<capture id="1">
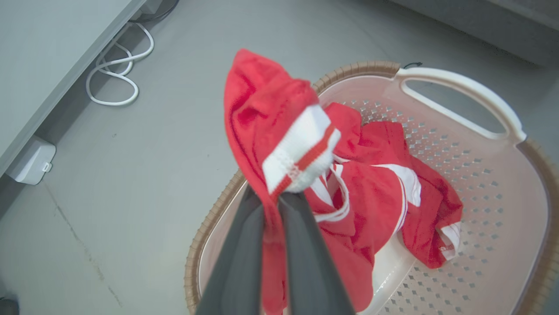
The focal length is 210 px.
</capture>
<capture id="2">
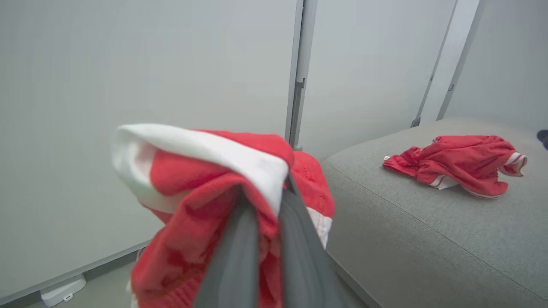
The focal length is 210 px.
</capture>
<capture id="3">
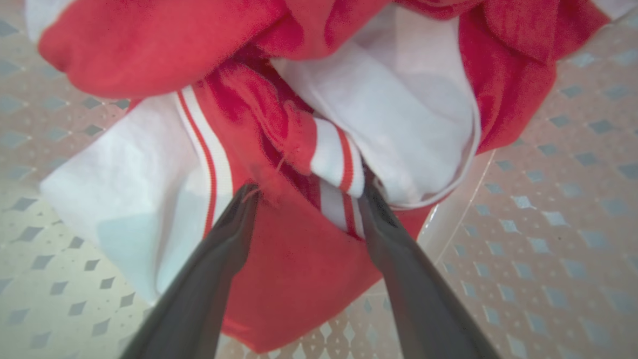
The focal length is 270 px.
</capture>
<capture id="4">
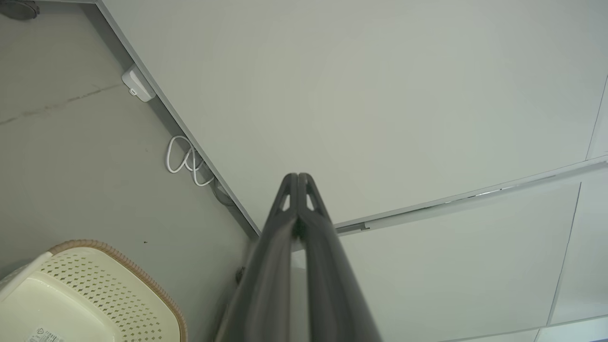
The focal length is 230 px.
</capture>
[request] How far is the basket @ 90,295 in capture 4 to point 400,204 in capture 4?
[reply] That's roughly 86.6 centimetres.
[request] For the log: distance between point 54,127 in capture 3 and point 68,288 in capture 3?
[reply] Around 7.0 centimetres, point to point.
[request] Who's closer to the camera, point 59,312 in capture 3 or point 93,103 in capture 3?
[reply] That would be point 59,312 in capture 3.
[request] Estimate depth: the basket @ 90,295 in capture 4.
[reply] 39.3 centimetres or so.
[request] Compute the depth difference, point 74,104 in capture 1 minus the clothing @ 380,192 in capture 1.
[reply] Depth difference is 28.4 centimetres.
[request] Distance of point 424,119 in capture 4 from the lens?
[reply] 67.2 centimetres, roughly.
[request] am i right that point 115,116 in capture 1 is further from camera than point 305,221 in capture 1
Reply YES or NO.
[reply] YES.
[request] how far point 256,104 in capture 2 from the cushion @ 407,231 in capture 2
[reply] 48.9 centimetres or so.
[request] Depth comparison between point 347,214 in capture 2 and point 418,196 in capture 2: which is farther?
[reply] Point 347,214 in capture 2 lies farther out.
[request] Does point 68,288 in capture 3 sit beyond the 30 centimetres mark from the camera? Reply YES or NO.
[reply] NO.
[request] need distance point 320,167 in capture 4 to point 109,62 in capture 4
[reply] They're about 67.5 centimetres apart.
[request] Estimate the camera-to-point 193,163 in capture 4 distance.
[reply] 80.8 centimetres or so.
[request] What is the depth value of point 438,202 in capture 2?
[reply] 38.0 centimetres, roughly.
